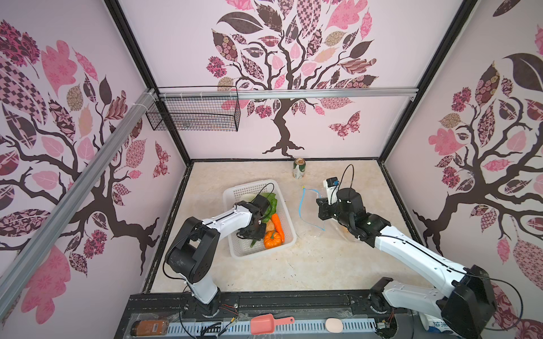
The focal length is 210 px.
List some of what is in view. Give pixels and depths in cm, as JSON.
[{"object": "green beverage can", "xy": [299, 168], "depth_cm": 106.7}]
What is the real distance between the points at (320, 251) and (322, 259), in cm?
3.4
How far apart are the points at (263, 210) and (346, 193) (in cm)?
31.5
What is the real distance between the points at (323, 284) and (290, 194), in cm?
44.1
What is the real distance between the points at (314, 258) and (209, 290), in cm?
44.7
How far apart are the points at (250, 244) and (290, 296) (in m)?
0.254
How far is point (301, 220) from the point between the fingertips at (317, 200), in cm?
10.4
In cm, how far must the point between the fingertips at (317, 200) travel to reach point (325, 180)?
12.4
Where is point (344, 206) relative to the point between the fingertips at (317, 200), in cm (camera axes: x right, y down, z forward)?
4.2, 0.0, -20.0
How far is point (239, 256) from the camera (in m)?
0.777
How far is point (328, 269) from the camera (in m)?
0.845
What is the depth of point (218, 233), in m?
0.484
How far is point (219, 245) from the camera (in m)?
0.799
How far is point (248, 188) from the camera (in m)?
0.999
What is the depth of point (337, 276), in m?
0.822
